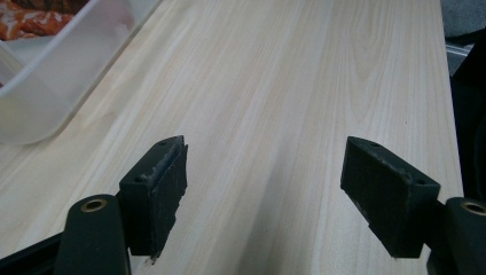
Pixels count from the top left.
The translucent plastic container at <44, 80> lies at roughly fourteen centimetres from the camera.
